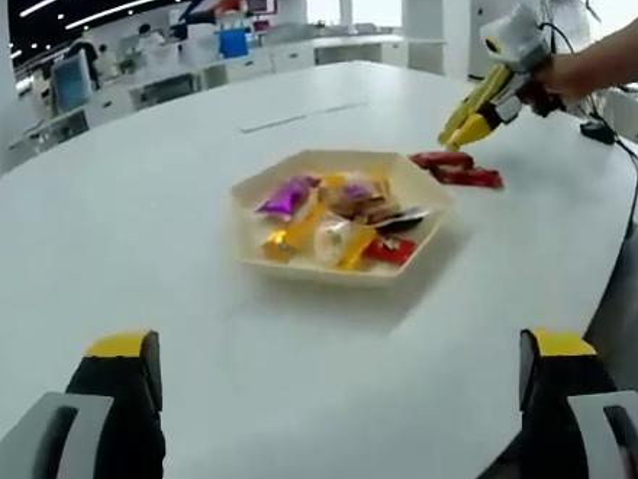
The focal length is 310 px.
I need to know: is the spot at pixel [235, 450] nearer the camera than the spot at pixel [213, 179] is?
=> Yes.
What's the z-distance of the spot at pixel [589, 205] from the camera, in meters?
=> 0.28 metres.
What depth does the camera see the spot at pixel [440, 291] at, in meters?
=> 0.22 metres.
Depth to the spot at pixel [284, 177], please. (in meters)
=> 0.35 metres.
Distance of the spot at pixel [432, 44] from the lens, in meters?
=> 3.08 metres.
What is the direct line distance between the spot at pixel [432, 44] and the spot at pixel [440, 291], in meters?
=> 3.99 metres.
